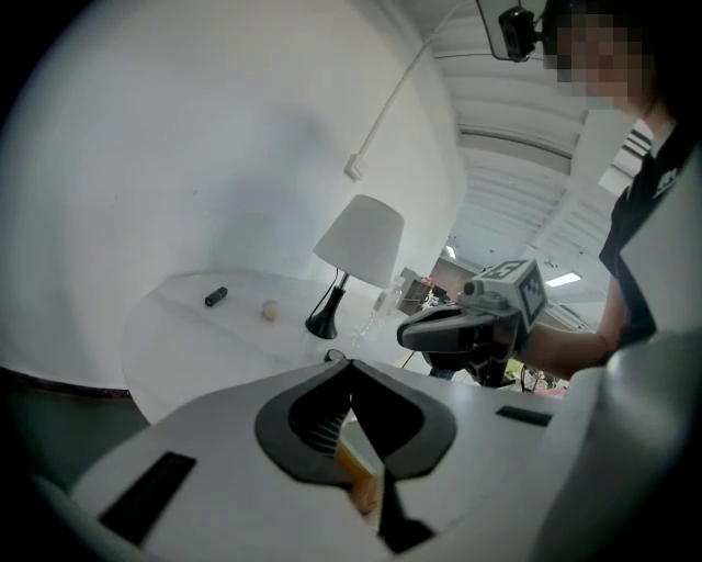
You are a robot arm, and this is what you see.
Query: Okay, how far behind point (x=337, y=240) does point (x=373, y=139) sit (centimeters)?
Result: around 32.7cm
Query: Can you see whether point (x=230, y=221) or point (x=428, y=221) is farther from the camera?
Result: point (x=428, y=221)
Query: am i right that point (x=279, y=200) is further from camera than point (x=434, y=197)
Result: no
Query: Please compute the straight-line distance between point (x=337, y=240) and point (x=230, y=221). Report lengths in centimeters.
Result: around 41.4cm
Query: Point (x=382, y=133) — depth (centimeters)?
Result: around 68.5cm
